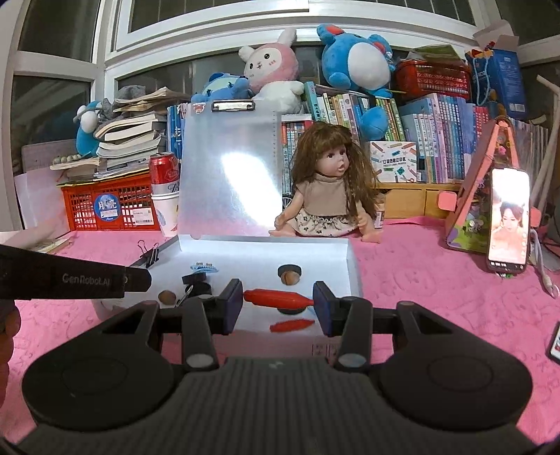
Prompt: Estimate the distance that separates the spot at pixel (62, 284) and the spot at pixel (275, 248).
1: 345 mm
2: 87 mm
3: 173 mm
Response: 1

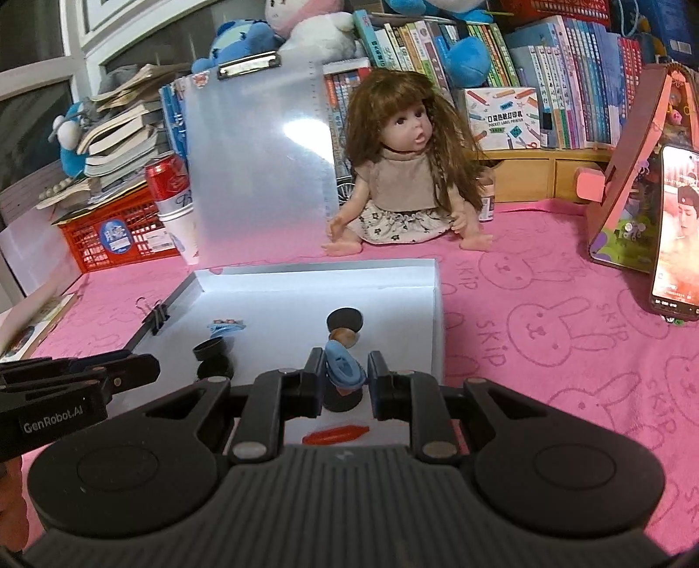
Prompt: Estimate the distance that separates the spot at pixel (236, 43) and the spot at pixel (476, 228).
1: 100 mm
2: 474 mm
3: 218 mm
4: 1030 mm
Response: 2

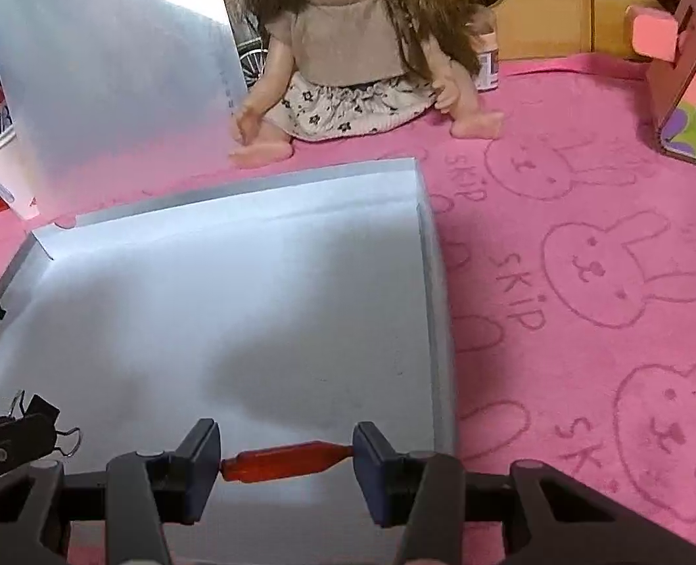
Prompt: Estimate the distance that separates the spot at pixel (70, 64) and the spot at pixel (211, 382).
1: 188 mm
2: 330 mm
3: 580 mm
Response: 2

